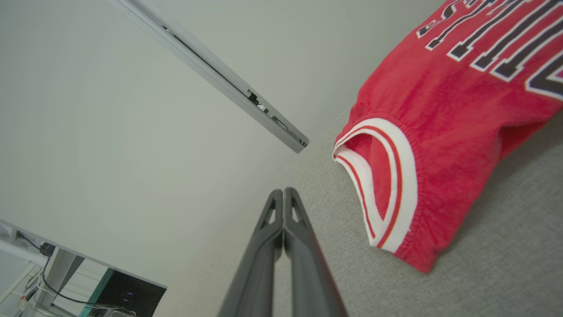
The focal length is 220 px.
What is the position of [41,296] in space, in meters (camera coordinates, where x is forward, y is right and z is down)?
(1.182, -1.402, 0.701)

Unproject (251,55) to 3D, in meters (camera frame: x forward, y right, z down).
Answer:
(0.606, -0.082, -0.340)

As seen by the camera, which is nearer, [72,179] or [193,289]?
[193,289]

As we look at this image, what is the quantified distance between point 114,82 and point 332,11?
64.0cm

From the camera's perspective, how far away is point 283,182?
1.322 ft

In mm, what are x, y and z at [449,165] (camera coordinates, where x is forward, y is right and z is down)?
(135, 107, -7)

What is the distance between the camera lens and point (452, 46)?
0.514 ft

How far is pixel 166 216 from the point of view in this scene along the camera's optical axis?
0.869m

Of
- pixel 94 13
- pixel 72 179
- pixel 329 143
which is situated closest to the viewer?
pixel 329 143

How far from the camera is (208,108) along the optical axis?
2.203ft

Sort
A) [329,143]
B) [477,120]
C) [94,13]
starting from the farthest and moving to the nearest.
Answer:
1. [94,13]
2. [329,143]
3. [477,120]

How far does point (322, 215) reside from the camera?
25.8 cm

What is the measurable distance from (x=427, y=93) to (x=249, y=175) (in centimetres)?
66.8

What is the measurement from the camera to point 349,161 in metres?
0.242

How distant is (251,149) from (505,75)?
66.0 cm

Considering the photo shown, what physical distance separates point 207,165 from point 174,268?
0.592m

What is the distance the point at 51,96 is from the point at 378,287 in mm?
946

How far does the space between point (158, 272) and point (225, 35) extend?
3.465ft

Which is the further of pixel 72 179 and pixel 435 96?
pixel 72 179

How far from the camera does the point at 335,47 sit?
1.961 feet

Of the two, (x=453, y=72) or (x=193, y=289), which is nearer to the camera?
(x=453, y=72)

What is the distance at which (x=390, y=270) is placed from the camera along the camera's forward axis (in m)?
0.164

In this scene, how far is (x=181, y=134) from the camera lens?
2.318 ft
